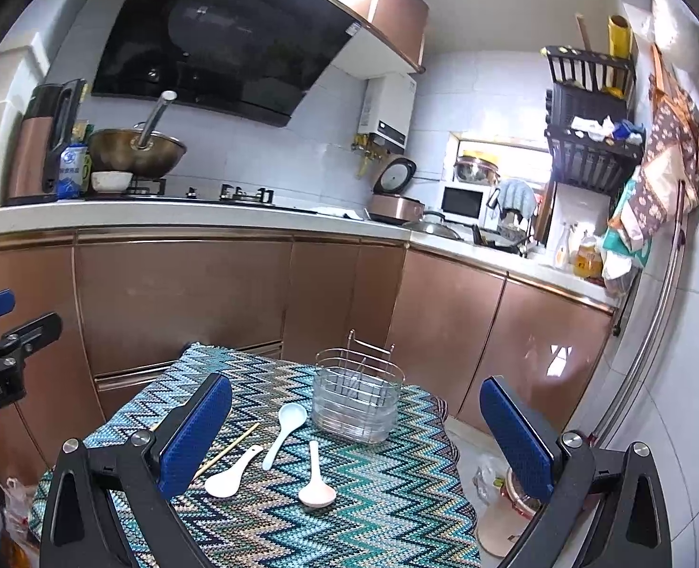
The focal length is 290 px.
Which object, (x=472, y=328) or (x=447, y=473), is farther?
(x=472, y=328)

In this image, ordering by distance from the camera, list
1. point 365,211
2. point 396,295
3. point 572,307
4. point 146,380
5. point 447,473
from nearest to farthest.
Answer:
1. point 447,473
2. point 146,380
3. point 572,307
4. point 396,295
5. point 365,211

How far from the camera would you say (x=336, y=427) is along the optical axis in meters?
0.453

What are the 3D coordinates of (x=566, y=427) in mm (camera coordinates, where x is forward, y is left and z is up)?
(772, -819, -538)

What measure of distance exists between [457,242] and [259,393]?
90.0cm

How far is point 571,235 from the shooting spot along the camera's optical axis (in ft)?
3.798

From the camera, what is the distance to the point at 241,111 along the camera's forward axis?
100.7cm

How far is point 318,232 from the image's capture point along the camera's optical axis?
2.804ft

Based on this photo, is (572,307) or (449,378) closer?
(572,307)

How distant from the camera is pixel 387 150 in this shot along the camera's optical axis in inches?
66.71

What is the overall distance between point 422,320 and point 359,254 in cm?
42.0

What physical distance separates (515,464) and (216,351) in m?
0.691

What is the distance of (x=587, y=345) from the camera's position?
0.756 m

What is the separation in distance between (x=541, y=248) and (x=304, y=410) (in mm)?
1432

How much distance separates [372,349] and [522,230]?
38.81 inches

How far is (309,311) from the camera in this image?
3.027 ft

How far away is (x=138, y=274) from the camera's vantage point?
501 mm

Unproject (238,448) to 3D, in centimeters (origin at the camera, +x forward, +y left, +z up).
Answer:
(38.2, 17.6, -25.7)

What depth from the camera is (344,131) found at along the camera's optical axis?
4.898 ft

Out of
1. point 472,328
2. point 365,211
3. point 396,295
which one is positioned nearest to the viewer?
point 472,328

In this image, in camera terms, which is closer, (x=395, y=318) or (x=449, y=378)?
(x=449, y=378)

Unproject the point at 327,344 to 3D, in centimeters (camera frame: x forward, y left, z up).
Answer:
(104.1, 8.2, -21.9)

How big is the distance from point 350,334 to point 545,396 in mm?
812
